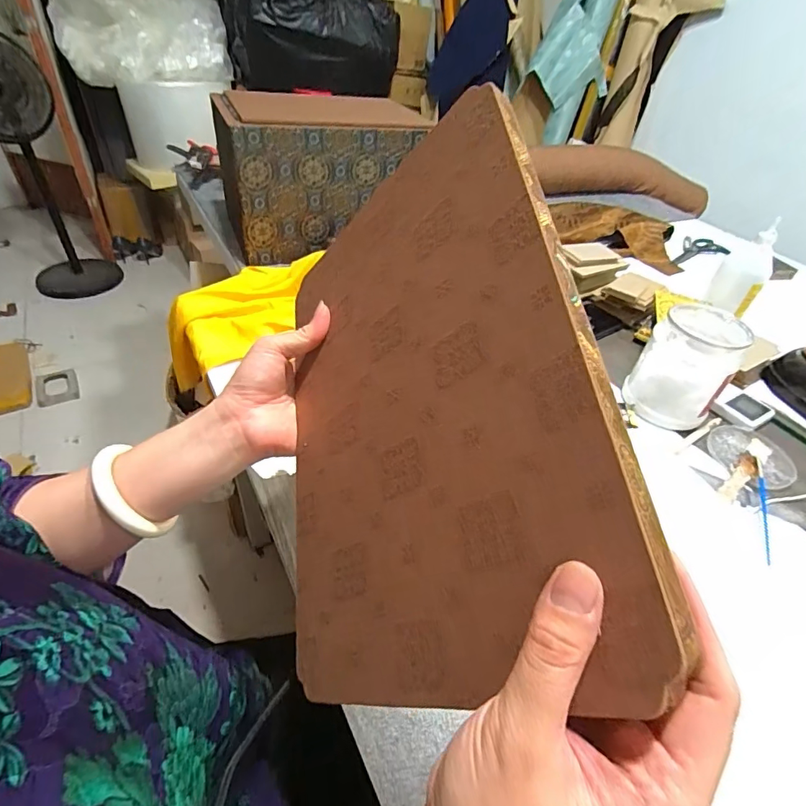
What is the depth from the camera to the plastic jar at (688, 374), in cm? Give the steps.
Edge pixels: (720, 309), (655, 426)
Real size parallel to the image plane: about 19.0 cm
Size in pixels = sqrt((720 - 655)^2 + (426 - 309)^2) = 134 px
Focal length: about 460 px
Depth = focal length * real size / size in pixels = 460 * 19.0 / 134 = 65.2 cm
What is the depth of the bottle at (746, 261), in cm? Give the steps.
Edge pixels: (780, 218), (714, 307)
Real size parallel to the image plane: about 19.9 cm
Size in pixels = sqrt((780 - 714)^2 + (307 - 218)^2) = 111 px
Depth = focal length * real size / size in pixels = 460 * 19.9 / 111 = 82.5 cm
